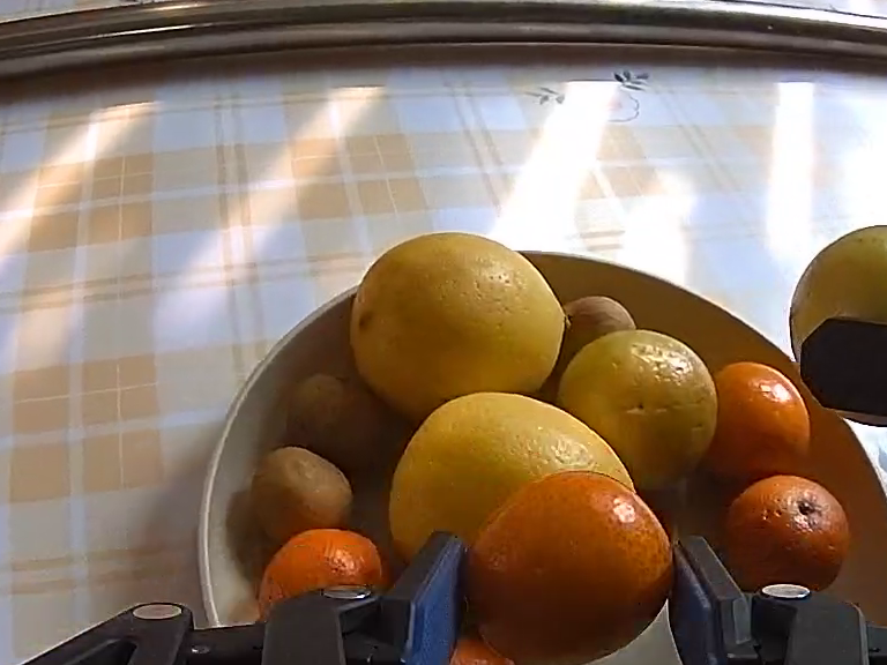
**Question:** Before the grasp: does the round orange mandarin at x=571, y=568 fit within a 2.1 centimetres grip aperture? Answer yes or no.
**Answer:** no

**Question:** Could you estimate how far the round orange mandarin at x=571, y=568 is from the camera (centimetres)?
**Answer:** 13.2 centimetres

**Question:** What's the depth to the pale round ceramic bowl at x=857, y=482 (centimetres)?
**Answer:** 25.3 centimetres

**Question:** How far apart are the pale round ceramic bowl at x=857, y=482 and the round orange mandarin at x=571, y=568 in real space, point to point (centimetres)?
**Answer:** 15.0 centimetres

